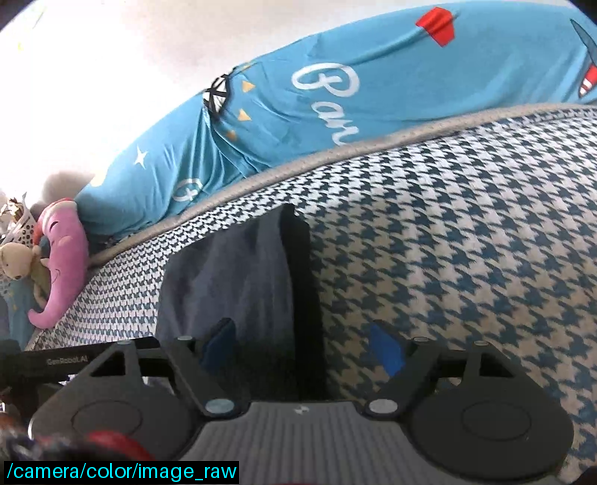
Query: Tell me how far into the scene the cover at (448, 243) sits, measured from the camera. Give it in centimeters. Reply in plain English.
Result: The depth is 20.0 centimeters.
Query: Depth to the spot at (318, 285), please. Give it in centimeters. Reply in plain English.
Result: Estimated at 23.7 centimeters.
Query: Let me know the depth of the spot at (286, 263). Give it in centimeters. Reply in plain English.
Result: I'd say 20.3 centimeters.
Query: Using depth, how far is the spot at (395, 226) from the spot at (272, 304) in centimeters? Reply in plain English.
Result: ~12.4 centimeters
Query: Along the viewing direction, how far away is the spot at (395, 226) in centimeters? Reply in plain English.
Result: Approximately 23.4 centimeters.
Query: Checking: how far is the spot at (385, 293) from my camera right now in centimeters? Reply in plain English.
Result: The spot at (385, 293) sits about 20.3 centimeters away.
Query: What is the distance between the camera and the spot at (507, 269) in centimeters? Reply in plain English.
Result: That's 16.2 centimeters.
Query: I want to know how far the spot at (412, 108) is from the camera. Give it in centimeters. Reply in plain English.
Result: That's 30.0 centimeters.
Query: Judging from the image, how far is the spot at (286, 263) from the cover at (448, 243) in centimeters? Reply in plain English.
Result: 12.8 centimeters or so.
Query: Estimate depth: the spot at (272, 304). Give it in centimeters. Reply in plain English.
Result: 19.8 centimeters, roughly.
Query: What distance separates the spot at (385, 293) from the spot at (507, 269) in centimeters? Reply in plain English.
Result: roughly 9.7 centimeters
